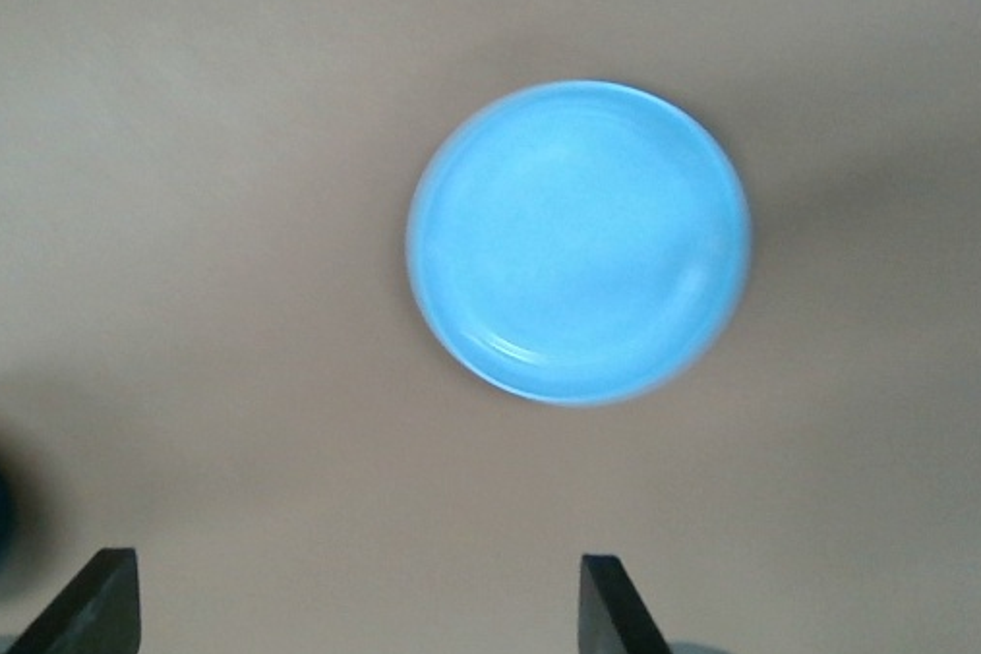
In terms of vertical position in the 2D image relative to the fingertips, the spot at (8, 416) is further up.
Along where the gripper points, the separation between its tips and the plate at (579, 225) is 31 centimeters.
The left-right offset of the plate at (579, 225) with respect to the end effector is 12 centimeters to the right.
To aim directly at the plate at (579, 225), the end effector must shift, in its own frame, up.
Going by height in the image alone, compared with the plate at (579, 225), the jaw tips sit lower.
